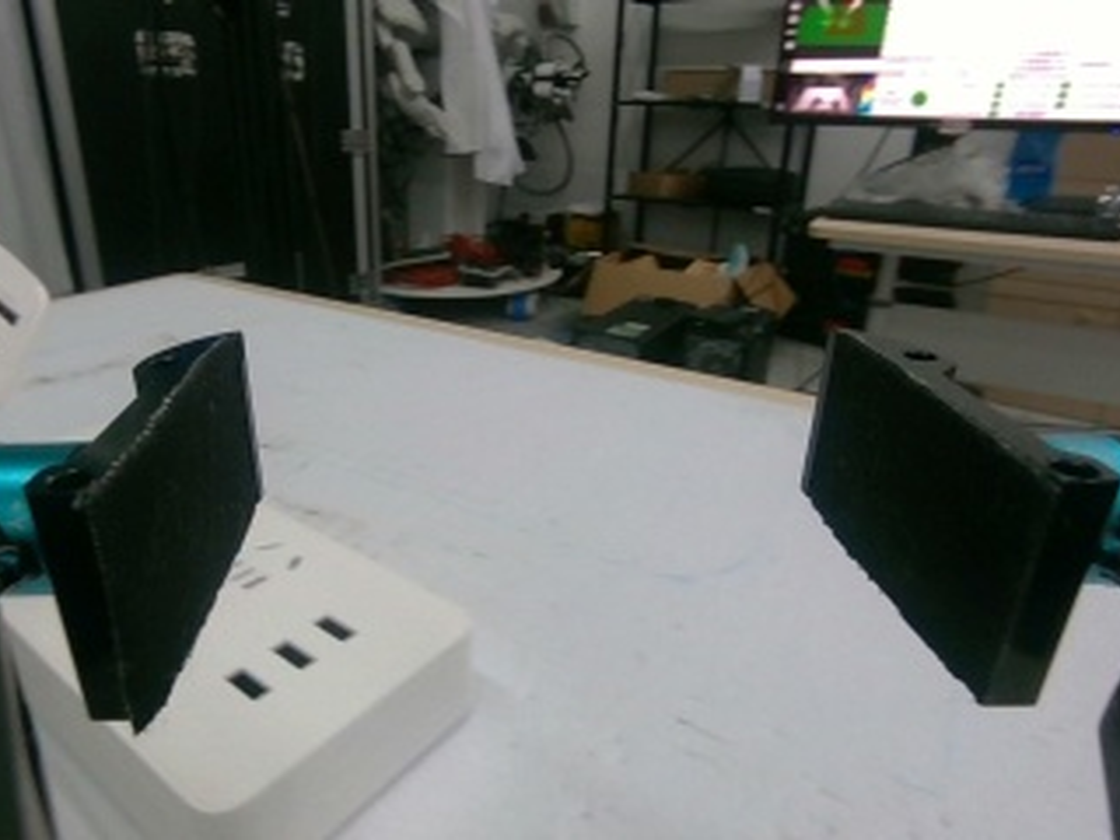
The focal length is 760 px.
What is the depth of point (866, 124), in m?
1.504
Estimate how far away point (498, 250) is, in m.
3.478
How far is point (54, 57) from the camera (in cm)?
163.1
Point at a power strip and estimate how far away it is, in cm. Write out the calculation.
Pixel: (327, 680)
Opposite edges: (65, 752), (460, 609)
Size in pixels = √((460 − 65)² + (752 − 609)²) = 420 px
Real size ≈ 11.0 cm
Depth = focal length × real size ÷ size in pixels = 760 × 11.0 ÷ 420 = 19.9 cm
